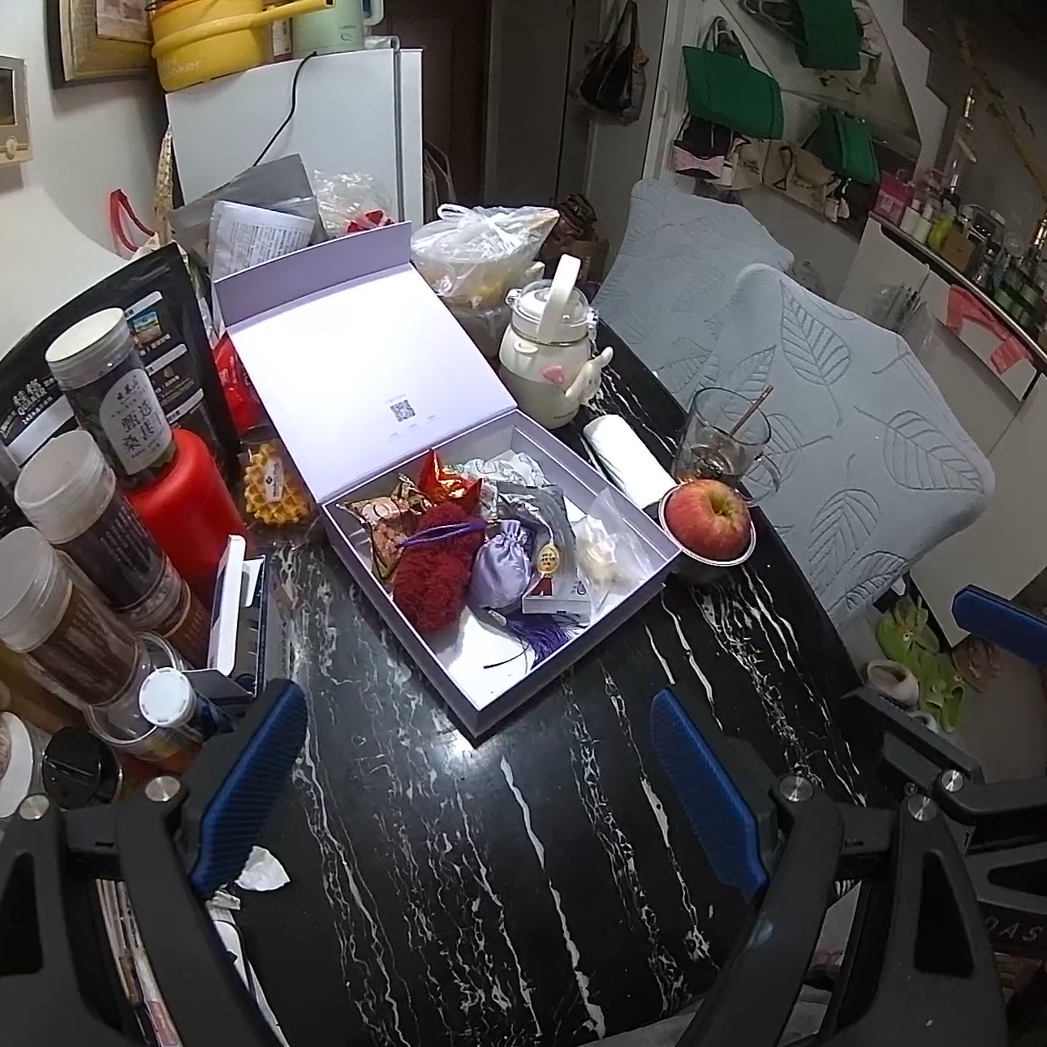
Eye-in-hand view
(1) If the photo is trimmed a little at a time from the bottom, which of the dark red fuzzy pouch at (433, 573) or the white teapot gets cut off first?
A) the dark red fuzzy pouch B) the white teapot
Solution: A
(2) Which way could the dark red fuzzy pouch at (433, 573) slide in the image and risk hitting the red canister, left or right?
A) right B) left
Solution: B
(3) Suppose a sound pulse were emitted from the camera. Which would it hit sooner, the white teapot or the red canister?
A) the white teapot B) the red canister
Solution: B
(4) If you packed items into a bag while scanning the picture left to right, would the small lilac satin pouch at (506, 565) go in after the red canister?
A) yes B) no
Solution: A
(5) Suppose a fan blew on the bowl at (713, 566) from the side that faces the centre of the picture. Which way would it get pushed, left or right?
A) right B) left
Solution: A
